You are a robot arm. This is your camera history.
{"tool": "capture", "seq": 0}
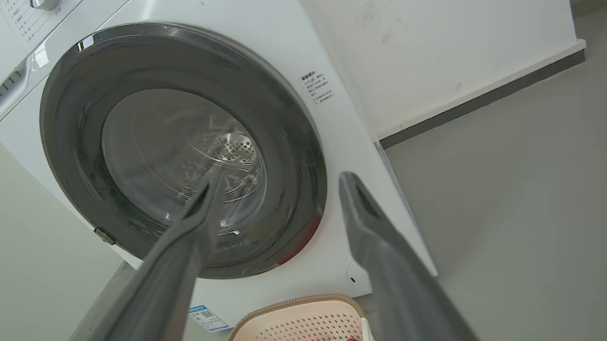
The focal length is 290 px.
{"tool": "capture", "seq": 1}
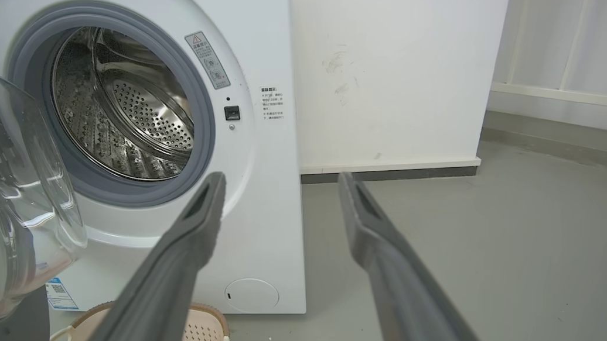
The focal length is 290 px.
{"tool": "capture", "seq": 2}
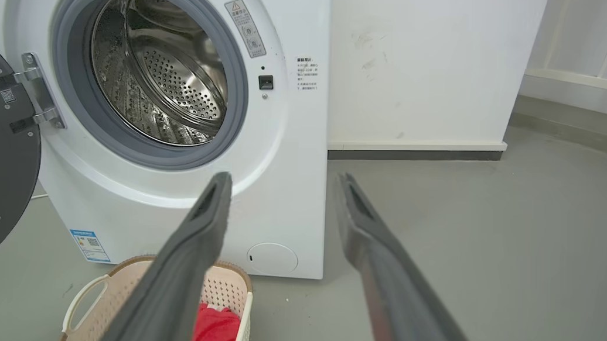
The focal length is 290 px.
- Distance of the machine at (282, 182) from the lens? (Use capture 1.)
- 18.6 inches.
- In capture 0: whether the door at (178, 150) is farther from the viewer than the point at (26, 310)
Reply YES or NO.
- NO.
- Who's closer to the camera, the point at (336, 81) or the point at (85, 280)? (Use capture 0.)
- The point at (336, 81).
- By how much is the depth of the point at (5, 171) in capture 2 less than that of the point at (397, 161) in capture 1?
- 28.2 inches.
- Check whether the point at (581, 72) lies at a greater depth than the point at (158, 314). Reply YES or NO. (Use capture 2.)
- YES.
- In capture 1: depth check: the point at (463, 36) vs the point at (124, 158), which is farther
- The point at (463, 36).
